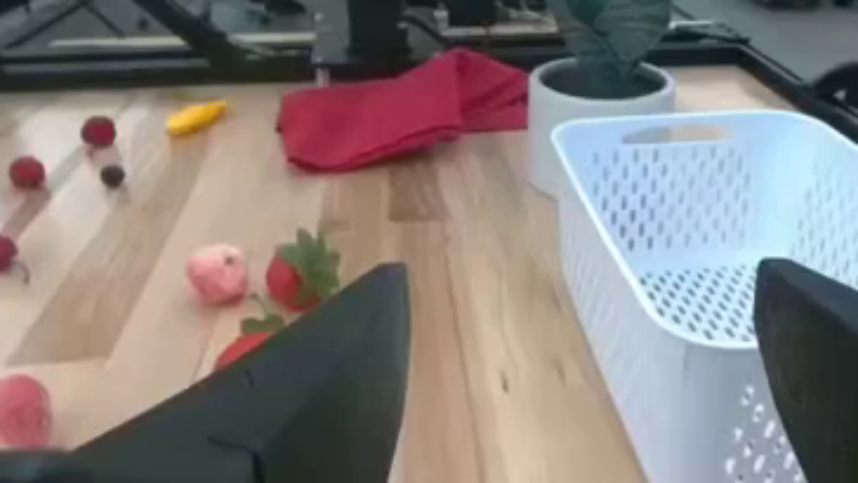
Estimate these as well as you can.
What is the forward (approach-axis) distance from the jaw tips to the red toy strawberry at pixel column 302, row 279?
~9.7 in
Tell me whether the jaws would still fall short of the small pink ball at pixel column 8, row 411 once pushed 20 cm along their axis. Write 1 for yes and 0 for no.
0
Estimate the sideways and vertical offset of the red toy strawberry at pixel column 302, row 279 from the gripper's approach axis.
Left: 4.6 in / down: 5.5 in
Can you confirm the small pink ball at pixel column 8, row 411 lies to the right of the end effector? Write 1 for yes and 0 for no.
0
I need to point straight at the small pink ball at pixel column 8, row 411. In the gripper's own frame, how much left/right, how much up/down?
Left: 8.1 in / down: 5.5 in
